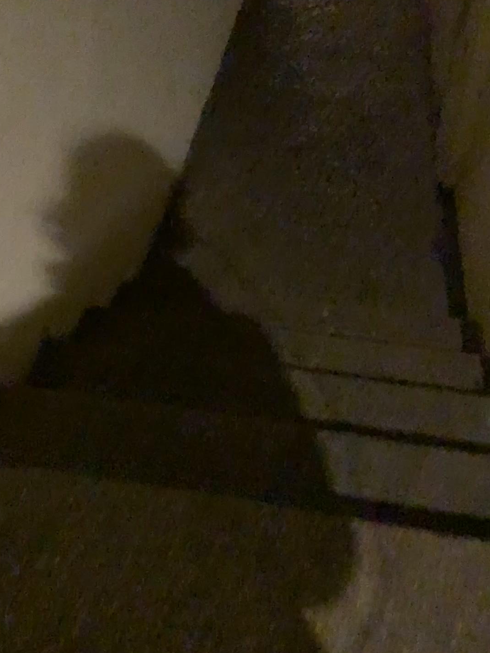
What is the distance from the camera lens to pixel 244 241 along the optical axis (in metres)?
3.27

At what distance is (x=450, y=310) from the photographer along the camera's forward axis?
2.95 m

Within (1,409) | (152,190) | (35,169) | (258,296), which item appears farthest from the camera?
(152,190)

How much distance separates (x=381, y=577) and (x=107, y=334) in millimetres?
1272

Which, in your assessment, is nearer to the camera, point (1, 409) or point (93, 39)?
point (1, 409)

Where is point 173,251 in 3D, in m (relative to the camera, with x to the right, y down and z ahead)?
(-0.31, -0.33, 3.17)

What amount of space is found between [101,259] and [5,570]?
1.51m

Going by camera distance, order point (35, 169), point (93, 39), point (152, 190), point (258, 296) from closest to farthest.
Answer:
1. point (35, 169)
2. point (93, 39)
3. point (258, 296)
4. point (152, 190)

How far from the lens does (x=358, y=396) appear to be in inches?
81.4

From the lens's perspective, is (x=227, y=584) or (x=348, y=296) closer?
(x=227, y=584)

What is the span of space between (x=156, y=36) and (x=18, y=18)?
54.5 inches

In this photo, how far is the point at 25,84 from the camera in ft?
6.02

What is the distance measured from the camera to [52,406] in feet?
5.74

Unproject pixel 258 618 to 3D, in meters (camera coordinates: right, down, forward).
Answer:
(0.02, 0.49, 1.21)

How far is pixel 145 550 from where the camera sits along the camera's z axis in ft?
4.25

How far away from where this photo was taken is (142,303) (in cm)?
268

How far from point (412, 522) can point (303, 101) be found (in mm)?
3400

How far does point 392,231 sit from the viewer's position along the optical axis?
336 cm

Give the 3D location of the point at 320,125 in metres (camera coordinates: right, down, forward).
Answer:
(0.42, -1.13, 4.08)

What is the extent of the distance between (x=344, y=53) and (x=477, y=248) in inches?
103

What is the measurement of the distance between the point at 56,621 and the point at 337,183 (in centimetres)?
285

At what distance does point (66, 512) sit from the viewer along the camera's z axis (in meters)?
1.35
